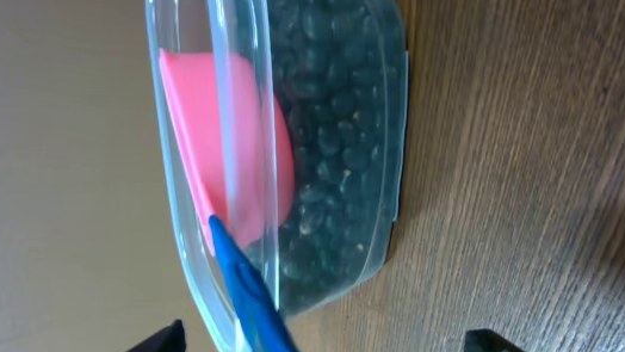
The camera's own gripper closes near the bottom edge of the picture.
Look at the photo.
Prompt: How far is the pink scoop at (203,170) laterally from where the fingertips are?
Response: 3.6 centimeters to the left, more or less.

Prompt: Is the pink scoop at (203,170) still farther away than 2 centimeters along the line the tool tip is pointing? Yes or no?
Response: yes

